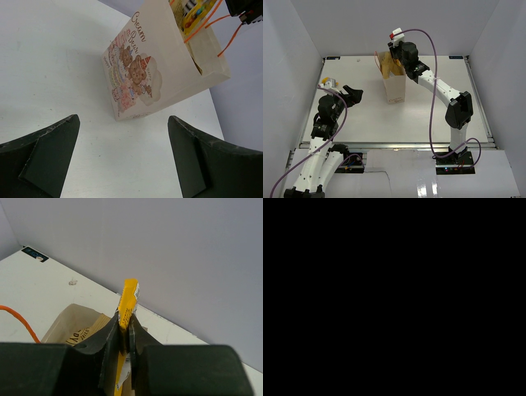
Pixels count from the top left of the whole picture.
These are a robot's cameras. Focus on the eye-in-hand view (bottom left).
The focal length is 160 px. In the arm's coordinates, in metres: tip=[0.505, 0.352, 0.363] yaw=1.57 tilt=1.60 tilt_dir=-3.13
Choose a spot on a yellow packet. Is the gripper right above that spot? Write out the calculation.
Yellow packet: at (128, 299)
Where the gripper would land: (124, 317)
Error right in the image: about -0.001 m
Error up in the image: about -0.001 m
Image right, in the arm's axes = (cos(yaw), sin(yaw)) = (cos(1.57), sin(1.57)) = (0.001, 1.000)
Image up, in the arm's axes = (-sin(yaw), cos(yaw)) = (-1.000, 0.001)
Move = error right * image right + error up * image up = -0.001 * (0.001, 1.000) + (-0.001) * (-1.000, 0.001) = (0.001, -0.001) m
New position = tip + move = (0.505, 0.352) + (0.001, -0.001) = (0.506, 0.351) m
Length of the move = sqrt(0.001^2 + (-0.001)^2) = 0.001 m
Lined up (within 0.02 m)? 0.001 < 0.02, so yes
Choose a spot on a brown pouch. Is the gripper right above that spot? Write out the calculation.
Brown pouch: at (84, 330)
Where the gripper would land: (124, 317)
Error right in the image: about -0.046 m
Error up in the image: about 0.027 m (measured parallel to the ground, though from here the point appears below the landing spot)
Image right, in the arm's axes = (cos(yaw), sin(yaw)) = (cos(1.57), sin(1.57)) = (0.001, 1.000)
Image up, in the arm's axes = (-sin(yaw), cos(yaw)) = (-1.000, 0.001)
Move = error right * image right + error up * image up = -0.046 * (0.001, 1.000) + 0.027 * (-1.000, 0.001) = (-0.027, -0.046) m
New position = tip + move = (0.505, 0.352) + (-0.027, -0.046) = (0.478, 0.306) m
Length of the move = sqrt((-0.027)^2 + (-0.046)^2) = 0.053 m
Lined up (within 0.02 m)? 0.053 >= 0.02, so no
